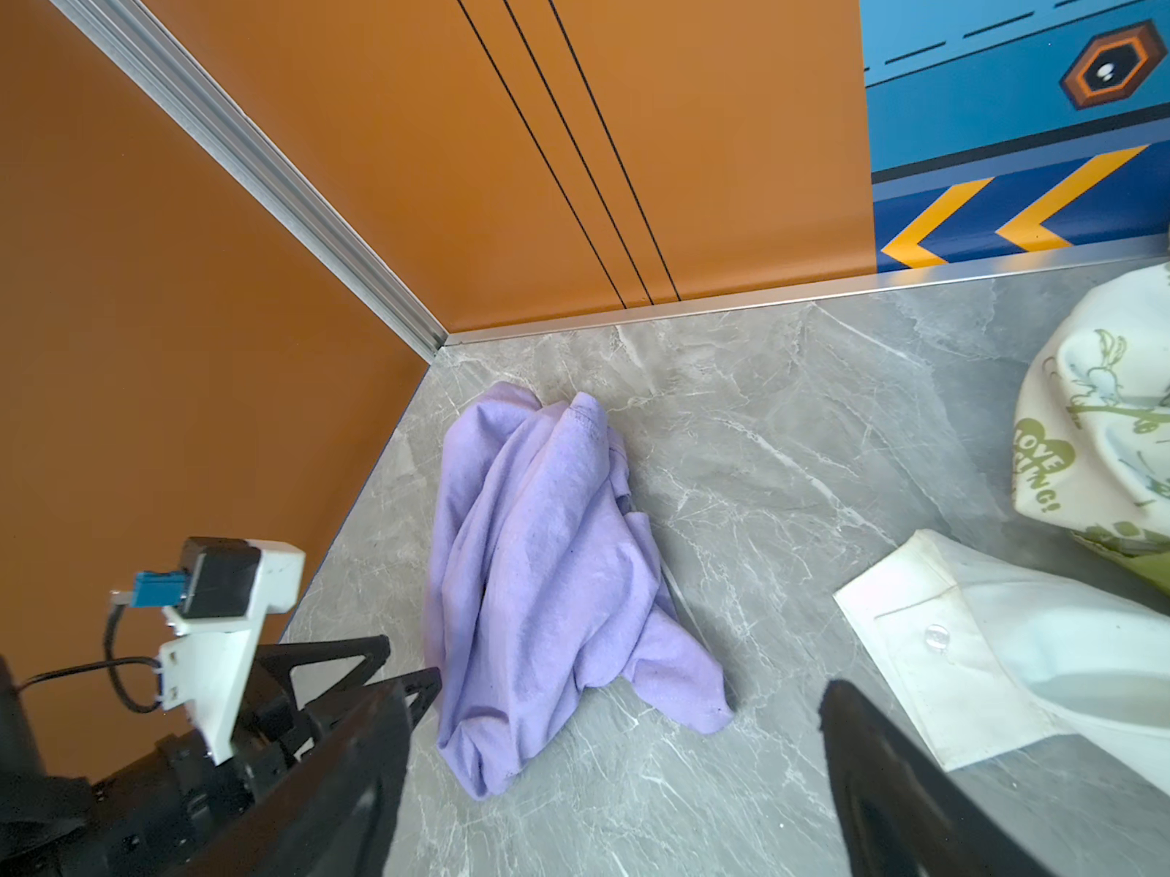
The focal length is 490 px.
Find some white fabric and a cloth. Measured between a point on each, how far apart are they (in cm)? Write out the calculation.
White fabric: pixel (1100, 671), depth ≈ 19.2 cm
Cloth: pixel (550, 607), depth ≈ 34.0 cm
Difference across the image ≈ 23.6 cm
Depth difference = 34.0 - 19.2 = 14.8 cm
Straight-line distance = √(difference across the image² + depth difference²) = √(23.6² + 14.8²) = 27.9 cm
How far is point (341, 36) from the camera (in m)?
0.439
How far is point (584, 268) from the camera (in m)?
0.579
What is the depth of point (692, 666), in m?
0.312
